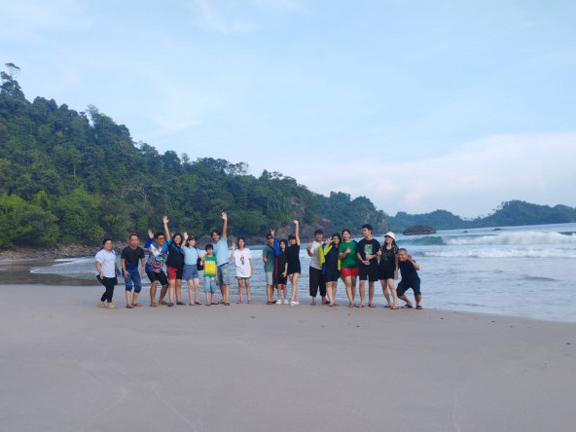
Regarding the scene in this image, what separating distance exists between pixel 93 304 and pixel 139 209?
69282mm

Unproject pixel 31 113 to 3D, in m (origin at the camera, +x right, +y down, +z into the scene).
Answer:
(-46.49, -18.62, 77.35)

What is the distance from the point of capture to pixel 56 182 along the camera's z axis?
5955 centimetres

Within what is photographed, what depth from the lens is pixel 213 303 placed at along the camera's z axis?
33.4ft

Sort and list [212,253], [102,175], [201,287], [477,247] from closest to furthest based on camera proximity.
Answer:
1. [212,253]
2. [201,287]
3. [477,247]
4. [102,175]

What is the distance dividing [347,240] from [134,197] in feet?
240

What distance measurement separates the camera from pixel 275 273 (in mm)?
10022

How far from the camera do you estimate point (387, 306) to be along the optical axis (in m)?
9.39

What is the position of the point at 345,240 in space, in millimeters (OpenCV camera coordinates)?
(1274, 551, 9658)

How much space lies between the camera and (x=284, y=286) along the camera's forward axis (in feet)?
33.1

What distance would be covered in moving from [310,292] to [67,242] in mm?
52696

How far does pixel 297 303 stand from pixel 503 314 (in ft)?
13.7

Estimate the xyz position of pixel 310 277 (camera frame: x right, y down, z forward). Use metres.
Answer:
(0.53, 1.44, 10.13)

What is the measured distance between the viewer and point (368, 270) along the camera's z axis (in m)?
9.40

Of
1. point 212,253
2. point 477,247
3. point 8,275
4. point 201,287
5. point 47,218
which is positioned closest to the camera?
point 212,253

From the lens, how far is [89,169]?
2797 inches

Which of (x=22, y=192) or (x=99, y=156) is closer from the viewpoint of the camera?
(x=22, y=192)

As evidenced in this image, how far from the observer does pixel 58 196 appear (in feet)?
196

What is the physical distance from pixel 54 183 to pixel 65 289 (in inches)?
2087

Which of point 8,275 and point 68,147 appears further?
point 68,147

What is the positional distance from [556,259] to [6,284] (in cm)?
2190

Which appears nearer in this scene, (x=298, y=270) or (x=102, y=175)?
(x=298, y=270)

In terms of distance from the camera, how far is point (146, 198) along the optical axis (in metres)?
78.7
